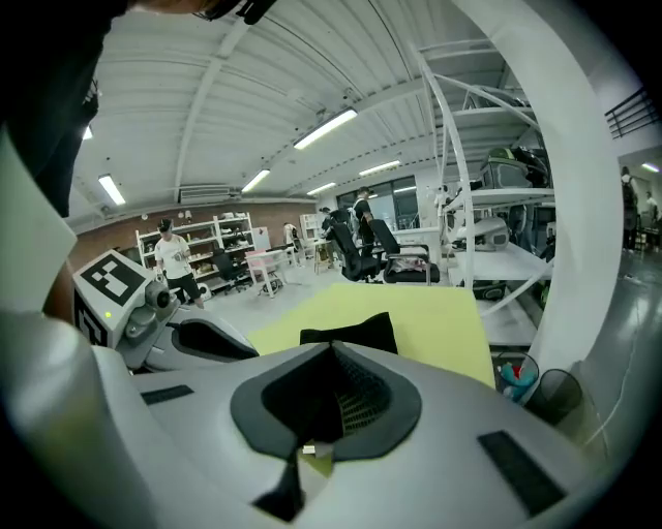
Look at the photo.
> Depth of the spot at pixel (293, 211) from the viewer, in m?
5.59 m
> How far does the spot at pixel (244, 299) lie from the point of view of this shot, in m?
2.97 m
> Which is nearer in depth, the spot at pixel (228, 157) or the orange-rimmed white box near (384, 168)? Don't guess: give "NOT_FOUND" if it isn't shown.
NOT_FOUND
> Say whether the bag near (352, 334) is located less than 0.17 m from the camera that shot this. Answer yes or no. Don't guess: give "NOT_FOUND" if it isn't shown.
no
